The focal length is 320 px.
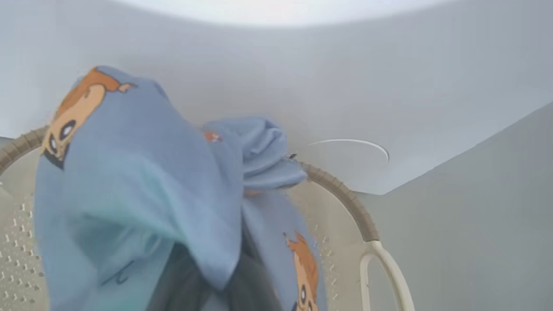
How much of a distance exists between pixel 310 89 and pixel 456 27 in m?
0.094

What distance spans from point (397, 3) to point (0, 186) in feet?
0.901

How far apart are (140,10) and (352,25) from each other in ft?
0.409

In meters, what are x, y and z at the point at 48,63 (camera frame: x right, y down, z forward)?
(-0.163, -0.067, 0.211)

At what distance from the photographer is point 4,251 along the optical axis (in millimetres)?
205

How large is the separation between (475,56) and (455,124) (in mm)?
82

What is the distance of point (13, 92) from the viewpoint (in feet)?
0.767

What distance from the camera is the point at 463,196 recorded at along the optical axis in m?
0.524

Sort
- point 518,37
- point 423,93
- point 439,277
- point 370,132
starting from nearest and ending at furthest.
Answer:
point 518,37, point 423,93, point 370,132, point 439,277

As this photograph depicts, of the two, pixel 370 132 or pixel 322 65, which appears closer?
pixel 322 65

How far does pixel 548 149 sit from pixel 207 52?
0.709 m

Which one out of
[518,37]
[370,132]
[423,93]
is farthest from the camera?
[370,132]

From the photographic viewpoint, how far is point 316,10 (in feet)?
0.650

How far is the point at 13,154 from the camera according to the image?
7.56 inches

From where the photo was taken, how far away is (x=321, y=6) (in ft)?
0.648

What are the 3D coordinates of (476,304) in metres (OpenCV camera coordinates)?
(0.254, 0.191, 0.440)

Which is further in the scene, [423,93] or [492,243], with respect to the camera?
[492,243]

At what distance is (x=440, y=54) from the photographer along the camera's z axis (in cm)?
22.6

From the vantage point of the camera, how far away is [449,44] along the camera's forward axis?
21.9cm

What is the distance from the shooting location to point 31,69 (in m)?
0.214

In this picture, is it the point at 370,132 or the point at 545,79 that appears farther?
the point at 370,132

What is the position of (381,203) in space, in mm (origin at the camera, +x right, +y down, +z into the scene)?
(139, 66, 459)

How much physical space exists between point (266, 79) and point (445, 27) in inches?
4.38
